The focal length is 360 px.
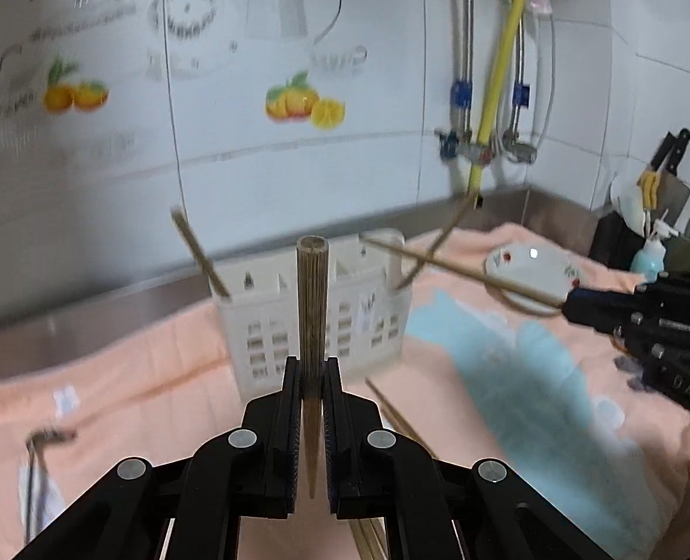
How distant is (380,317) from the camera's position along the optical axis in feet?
1.147

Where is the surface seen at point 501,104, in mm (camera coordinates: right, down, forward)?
(259, -281, 493)

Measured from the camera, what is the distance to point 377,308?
13.33 inches

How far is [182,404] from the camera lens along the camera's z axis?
1.110 ft

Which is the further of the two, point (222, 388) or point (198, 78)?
point (222, 388)

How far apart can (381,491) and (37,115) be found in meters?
0.374

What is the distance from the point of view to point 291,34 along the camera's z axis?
1.026 ft

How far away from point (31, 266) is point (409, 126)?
0.494m

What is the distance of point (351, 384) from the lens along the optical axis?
379 millimetres

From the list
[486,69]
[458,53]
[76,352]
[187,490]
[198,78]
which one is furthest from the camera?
[486,69]

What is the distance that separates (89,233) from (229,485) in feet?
1.123

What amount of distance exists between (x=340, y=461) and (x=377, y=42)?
0.444 meters

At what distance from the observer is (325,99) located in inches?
14.65

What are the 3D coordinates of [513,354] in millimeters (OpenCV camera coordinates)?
(219, 94, 421)

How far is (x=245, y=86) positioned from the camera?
318mm

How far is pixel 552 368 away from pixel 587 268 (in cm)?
23.3

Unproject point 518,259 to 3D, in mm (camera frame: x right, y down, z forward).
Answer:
(307, -35, 583)

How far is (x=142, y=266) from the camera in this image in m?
0.345

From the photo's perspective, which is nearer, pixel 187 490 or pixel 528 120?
pixel 187 490

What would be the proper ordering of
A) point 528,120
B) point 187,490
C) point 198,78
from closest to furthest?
point 187,490, point 198,78, point 528,120

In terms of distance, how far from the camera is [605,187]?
1.837 ft

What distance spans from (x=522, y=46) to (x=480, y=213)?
12.00 inches

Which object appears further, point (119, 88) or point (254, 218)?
point (254, 218)
